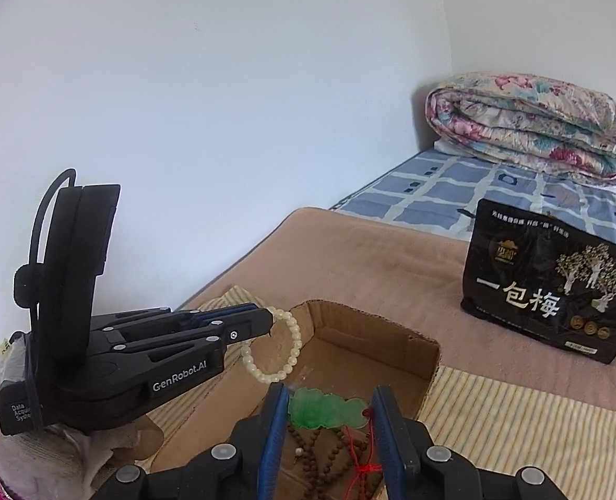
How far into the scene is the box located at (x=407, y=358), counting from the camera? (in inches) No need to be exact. Around 12 inches
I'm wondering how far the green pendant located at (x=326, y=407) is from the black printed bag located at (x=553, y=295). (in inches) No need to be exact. Around 13 inches
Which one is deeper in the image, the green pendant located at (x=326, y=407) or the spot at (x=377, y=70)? The spot at (x=377, y=70)
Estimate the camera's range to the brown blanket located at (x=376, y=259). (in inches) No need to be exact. Around 20 inches
